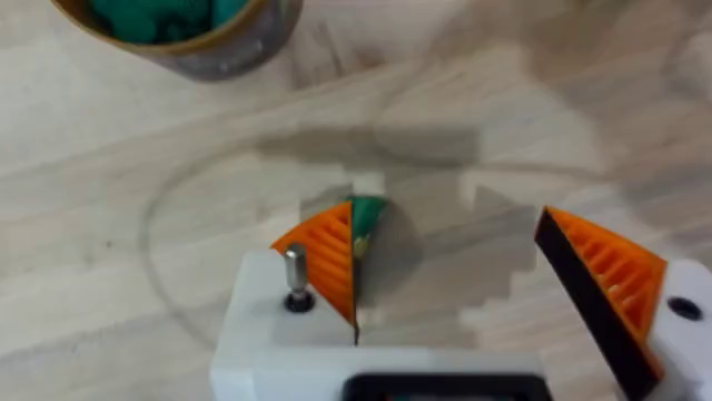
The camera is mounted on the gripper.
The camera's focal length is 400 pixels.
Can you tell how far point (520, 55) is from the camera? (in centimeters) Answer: 31.3 cm
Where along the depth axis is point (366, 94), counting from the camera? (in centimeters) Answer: 31.3 cm
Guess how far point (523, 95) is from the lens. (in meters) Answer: 0.314 m
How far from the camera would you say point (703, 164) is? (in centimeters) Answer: 31.7 cm
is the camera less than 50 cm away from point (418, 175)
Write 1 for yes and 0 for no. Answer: 1
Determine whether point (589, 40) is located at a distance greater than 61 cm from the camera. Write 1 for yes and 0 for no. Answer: 0
